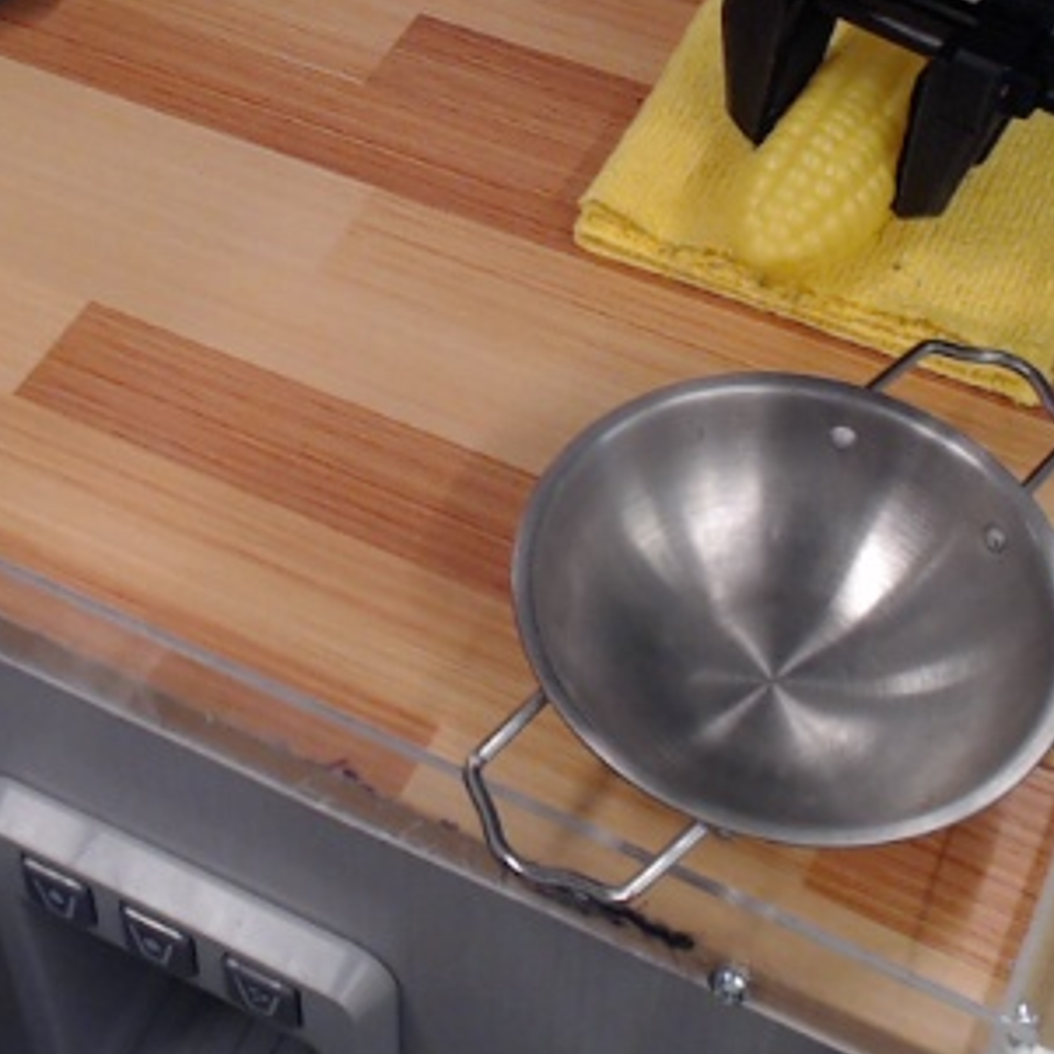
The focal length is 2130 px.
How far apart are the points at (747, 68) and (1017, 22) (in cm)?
6.0
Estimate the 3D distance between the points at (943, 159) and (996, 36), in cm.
3.0
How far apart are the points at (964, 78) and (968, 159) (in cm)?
2.1
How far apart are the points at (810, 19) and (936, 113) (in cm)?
4.2
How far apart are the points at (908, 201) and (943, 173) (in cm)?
1.4
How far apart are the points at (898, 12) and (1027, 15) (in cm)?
2.6
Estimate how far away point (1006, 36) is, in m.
0.415
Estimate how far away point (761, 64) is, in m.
0.450
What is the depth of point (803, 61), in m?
0.465
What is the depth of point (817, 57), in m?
0.472
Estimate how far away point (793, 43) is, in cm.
45.2
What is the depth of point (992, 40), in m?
0.416
